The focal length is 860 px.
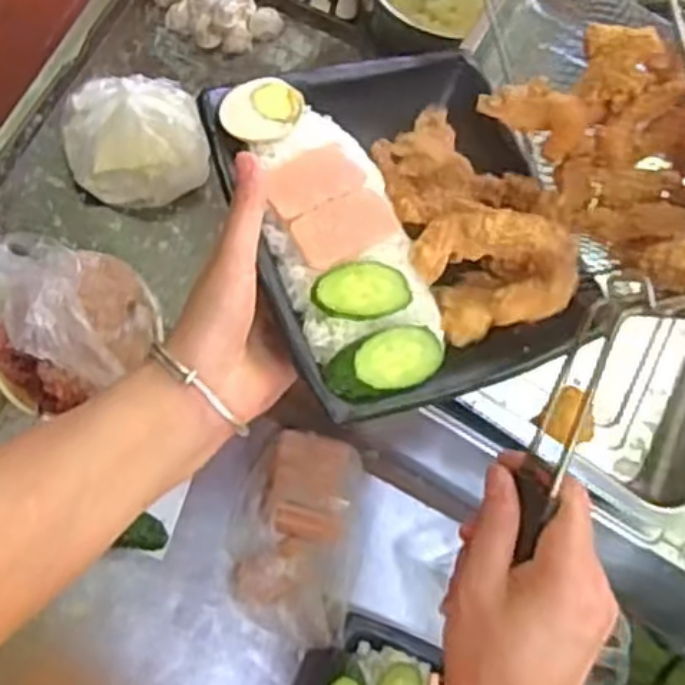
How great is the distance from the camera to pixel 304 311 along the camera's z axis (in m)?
0.481

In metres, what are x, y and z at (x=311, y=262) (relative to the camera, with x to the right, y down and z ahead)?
(-0.018, -0.044, 0.476)

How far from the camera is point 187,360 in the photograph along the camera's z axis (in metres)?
0.445

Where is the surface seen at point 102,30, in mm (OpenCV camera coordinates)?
(-250, -327, 845)

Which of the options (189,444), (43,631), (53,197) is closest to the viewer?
(189,444)

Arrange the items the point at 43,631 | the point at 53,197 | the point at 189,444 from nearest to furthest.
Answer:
the point at 189,444, the point at 43,631, the point at 53,197

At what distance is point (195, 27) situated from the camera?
865 millimetres

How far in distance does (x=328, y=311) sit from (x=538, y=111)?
174mm

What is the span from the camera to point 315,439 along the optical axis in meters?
0.760

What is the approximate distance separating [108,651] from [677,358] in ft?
1.599

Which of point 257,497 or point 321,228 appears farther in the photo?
point 257,497

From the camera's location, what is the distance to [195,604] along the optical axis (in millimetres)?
740

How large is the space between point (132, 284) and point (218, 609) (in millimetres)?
271

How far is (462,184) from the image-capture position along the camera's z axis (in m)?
0.562

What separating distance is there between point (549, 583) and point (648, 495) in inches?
7.93

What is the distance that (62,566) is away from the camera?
1.355ft

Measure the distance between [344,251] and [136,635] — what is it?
1.350ft

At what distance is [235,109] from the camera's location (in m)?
0.489

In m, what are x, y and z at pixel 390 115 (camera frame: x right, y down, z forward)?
(0.031, -0.150, 0.569)

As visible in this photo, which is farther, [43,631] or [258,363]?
[43,631]

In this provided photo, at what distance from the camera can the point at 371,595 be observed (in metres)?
0.827

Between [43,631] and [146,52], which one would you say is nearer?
[43,631]

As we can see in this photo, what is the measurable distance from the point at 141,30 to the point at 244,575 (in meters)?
0.542
